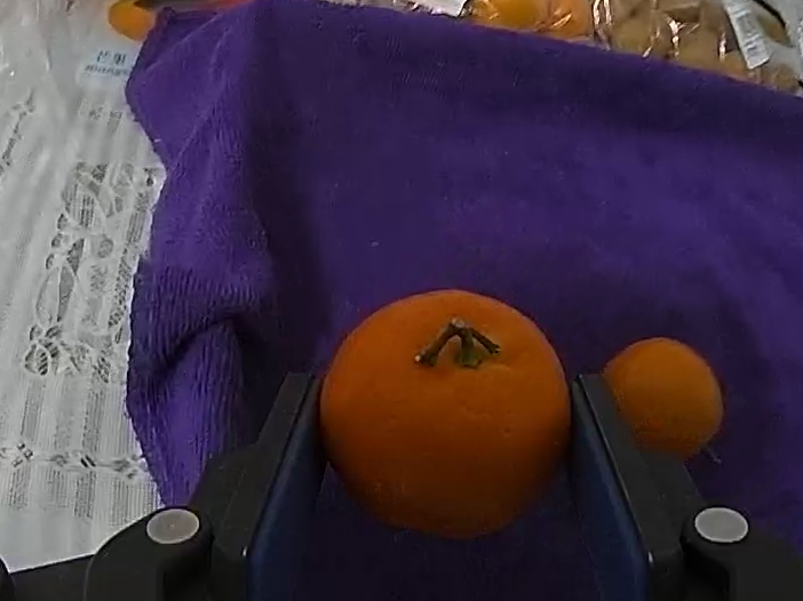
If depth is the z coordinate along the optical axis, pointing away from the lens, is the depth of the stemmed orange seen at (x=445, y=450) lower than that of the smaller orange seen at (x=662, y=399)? yes
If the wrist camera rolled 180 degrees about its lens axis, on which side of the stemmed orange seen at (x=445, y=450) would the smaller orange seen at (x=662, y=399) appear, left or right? left
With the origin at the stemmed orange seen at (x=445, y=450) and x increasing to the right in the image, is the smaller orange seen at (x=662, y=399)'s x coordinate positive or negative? positive
